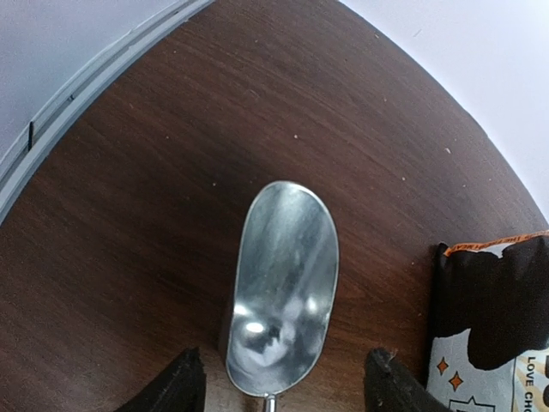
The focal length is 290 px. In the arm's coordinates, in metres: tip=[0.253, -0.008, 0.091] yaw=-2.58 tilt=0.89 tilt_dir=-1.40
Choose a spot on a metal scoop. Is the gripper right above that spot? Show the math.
Metal scoop: at (275, 328)
Spot straight below the gripper: (238, 350)
Offset right in the picture ≈ 0.022 m
Offset up in the picture ≈ 0.012 m
Picture right, in the arm's axes = (cos(yaw), sin(yaw)) = (cos(-2.58), sin(-2.58)) = (-0.846, -0.533)
Picture up, in the arm's axes = (-sin(yaw), cos(yaw)) = (0.533, -0.846)
Move = offset right × picture right + offset up × picture up = 0.022 × (-0.846, -0.533) + 0.012 × (0.533, -0.846) = (-0.012, -0.022) m
Target = tip + move = (0.253, -0.008) + (-0.012, -0.022) = (0.241, -0.030) m
Distance to move = √((-0.012)² + (-0.022)²) = 0.025 m
Lined up (within 0.02 m)? 0.025 ≥ 0.02, so no
